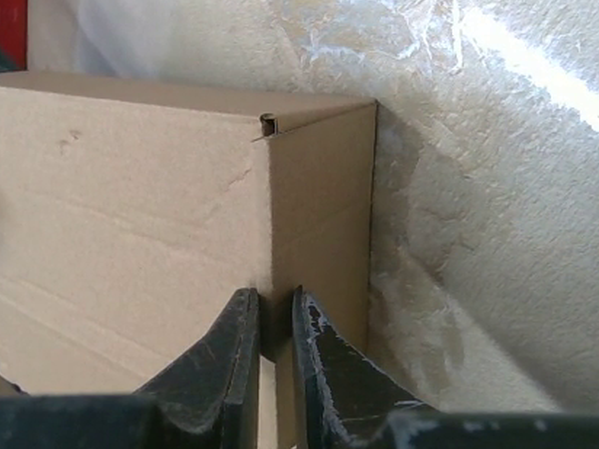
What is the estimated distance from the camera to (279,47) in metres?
0.195

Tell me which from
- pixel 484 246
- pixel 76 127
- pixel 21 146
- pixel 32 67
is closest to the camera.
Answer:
pixel 484 246

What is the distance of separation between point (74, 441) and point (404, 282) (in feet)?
0.477

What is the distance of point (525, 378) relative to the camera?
144 mm

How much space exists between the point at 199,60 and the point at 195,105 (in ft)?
0.328

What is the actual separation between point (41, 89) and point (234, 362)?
0.460ft

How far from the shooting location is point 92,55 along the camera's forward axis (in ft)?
1.120

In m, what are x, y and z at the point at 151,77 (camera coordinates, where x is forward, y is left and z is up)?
(0.281, 0.073, 0.073)

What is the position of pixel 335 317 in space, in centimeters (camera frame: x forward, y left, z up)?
(16.7, -1.0, -2.7)

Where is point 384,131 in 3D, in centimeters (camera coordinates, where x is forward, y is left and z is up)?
(16.5, -2.4, 2.7)

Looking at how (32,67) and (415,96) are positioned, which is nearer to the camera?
(415,96)

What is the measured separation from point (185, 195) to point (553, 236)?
91 mm

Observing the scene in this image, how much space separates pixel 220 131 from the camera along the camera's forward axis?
0.446ft

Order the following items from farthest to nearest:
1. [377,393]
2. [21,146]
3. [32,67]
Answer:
[32,67]
[21,146]
[377,393]

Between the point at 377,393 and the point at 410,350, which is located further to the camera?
the point at 410,350

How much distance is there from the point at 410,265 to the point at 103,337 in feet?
0.366

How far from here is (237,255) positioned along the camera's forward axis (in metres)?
0.145

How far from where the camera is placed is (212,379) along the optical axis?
85mm

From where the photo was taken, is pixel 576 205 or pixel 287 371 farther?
pixel 287 371

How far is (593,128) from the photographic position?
0.388 ft

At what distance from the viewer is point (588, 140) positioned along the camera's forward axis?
0.119 metres

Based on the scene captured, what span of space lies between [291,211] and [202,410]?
0.238 feet

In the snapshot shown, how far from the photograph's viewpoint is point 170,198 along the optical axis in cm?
15.6
